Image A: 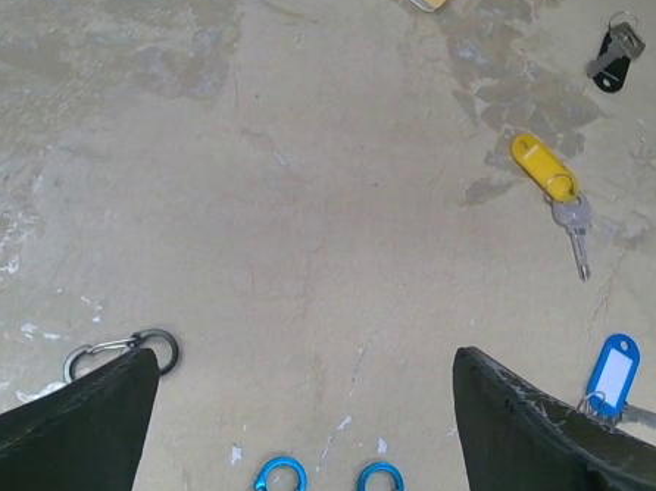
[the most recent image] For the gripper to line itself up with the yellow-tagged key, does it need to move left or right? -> right
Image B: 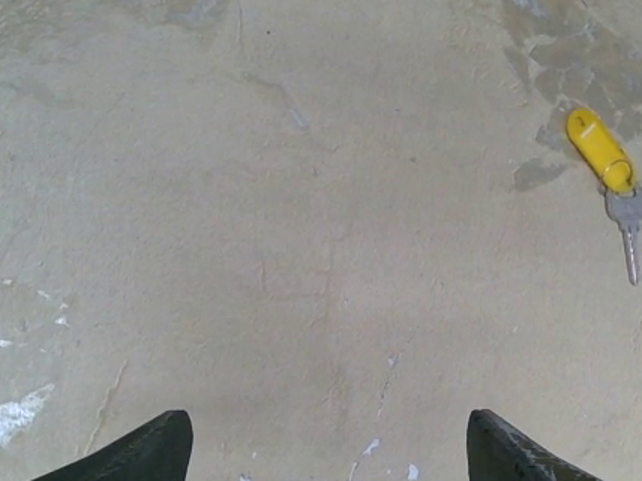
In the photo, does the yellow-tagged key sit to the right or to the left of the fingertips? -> right
